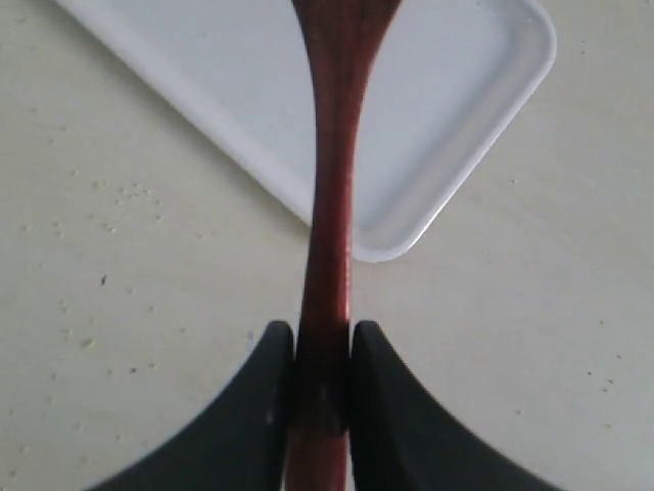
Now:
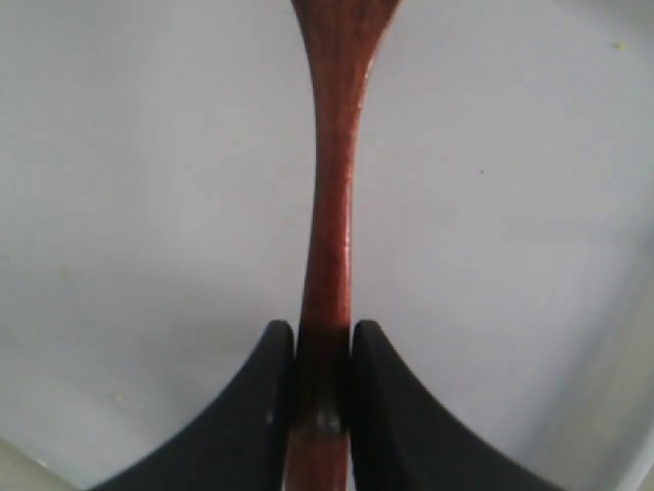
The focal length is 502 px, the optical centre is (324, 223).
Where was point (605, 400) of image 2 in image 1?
[449, 151]
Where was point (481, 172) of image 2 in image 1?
[412, 48]
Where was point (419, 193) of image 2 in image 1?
[385, 50]
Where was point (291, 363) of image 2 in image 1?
on the gripper
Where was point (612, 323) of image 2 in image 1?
[456, 122]
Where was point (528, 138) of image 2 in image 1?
[433, 39]
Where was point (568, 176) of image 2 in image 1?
[447, 59]
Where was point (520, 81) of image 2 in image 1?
[433, 15]
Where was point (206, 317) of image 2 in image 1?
[277, 80]
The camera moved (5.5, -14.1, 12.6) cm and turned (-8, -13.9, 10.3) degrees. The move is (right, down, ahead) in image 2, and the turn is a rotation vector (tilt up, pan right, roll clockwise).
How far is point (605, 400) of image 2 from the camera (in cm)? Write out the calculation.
Same point in image 1: (449, 151)
Lens distortion: small
Corrected for the turn = (449, 151) rotated by (8, 13.9, -10.3) degrees = (572, 31)
Disparity in y = 31 - 400 = -369 px
Pixels from centre = 31 - 223 = -192 px
Depth = (focal length * move down - pixels from centre * move ahead) / disparity = (502 * (-14.1) - (-192) * 12.6) / (-369) = (-7078.2 - (-2419.2)) / (-369) = -4659 / (-369) = 12.6 cm
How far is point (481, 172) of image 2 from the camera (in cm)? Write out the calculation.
Same point in image 1: (412, 48)
Lens distortion: small
Corrected for the turn = (412, 48) rotated by (8, 13.9, -10.3) degrees = (510, -78)
Disparity in y = -78 - 172 = -250 px
Pixels from centre = -78 - 223 = -301 px
Depth = (focal length * move down - pixels from centre * move ahead) / disparity = (502 * (-14.1) - (-301) * 12.6) / (-250) = (-7078.2 - (-3792.6)) / (-250) = -3285.6 / (-250) = 13.1 cm
